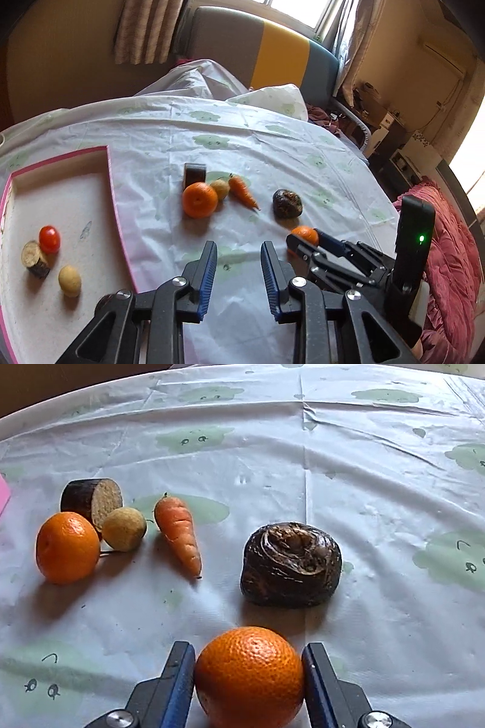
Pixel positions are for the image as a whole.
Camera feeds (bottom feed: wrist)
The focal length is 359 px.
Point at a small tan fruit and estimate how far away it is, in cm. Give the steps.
Location: (125, 528)
Edge pixels: (112, 549), (133, 508)
Apparent size = √((133 - 112)² + (549 - 508)²) = 46 px
Actual size ≈ 2.6 cm
Depth = focal length × actual size / apparent size = 359 × 2.6 / 46 = 20.3 cm
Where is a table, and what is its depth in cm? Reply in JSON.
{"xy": [424, 478], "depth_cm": 22.0}
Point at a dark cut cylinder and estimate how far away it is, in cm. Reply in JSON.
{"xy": [93, 498], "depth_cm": 19.8}
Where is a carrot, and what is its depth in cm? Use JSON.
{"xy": [180, 533], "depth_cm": 19.1}
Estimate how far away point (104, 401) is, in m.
0.37
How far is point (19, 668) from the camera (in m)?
0.15
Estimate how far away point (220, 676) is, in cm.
10.5
